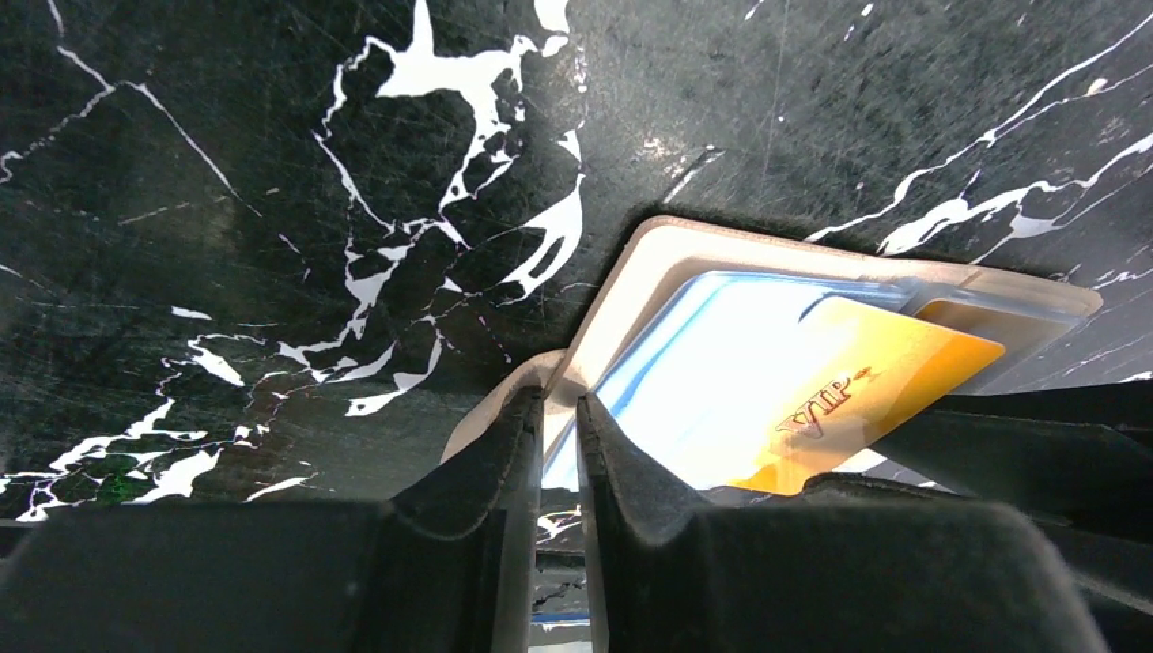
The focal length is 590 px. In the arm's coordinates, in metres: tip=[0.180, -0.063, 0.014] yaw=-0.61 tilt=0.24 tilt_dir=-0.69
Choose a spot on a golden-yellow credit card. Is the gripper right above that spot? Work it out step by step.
Golden-yellow credit card: at (895, 359)
Where the gripper would land: (556, 401)
Offset right in the picture ≈ 0.090 m
Offset up in the picture ≈ 0.003 m
Picture right, in the arm's axes = (cos(yaw), sin(yaw)) = (cos(-0.61), sin(-0.61)) = (0.820, -0.573)
Picture up, in the arm's axes = (-sin(yaw), cos(yaw)) = (0.573, 0.820)
Move = offset right · picture right + offset up · picture up = 0.090 · (0.820, -0.573) + 0.003 · (0.573, 0.820) = (0.076, -0.049) m
Target = tip + move = (0.180, -0.063) + (0.076, -0.049) = (0.256, -0.112) m
Length of the move = √(0.076² + (-0.049)²) = 0.090 m
Lined up (within 0.02 m)? 0.090 ≥ 0.02, so no
